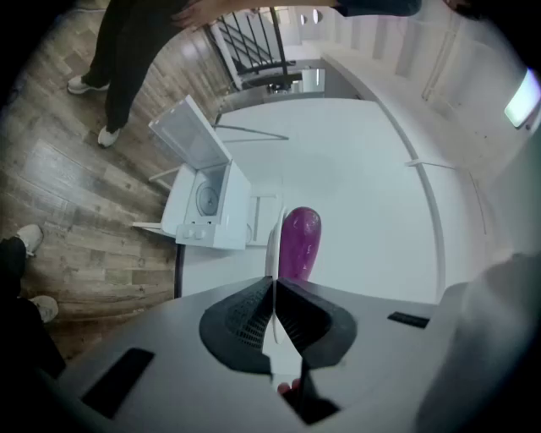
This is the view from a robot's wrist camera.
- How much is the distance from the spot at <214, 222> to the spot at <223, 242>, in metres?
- About 0.089 metres, straight-line.
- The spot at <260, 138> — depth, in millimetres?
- Somewhere near 1030 millimetres.
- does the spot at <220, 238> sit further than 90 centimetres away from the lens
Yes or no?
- No
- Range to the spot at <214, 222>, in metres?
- Around 0.493 metres.
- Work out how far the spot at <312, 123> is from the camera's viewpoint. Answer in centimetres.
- Roughly 97.9 centimetres from the viewpoint.
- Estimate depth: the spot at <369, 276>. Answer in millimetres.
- 587 millimetres, roughly.
